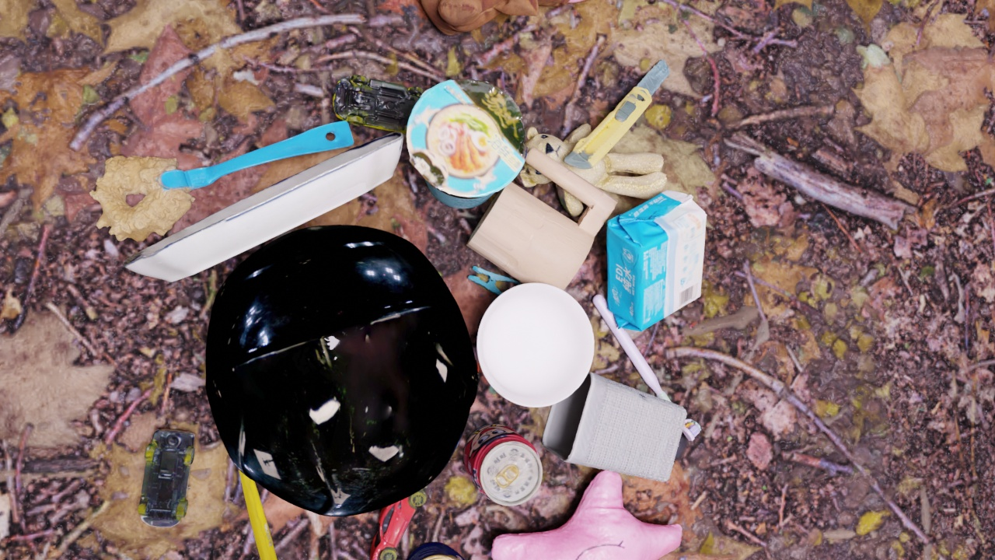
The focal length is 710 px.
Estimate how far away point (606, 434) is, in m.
0.69
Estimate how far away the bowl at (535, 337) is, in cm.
70.6
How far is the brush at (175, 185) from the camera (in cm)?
68.5
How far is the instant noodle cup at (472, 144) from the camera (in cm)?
69.2
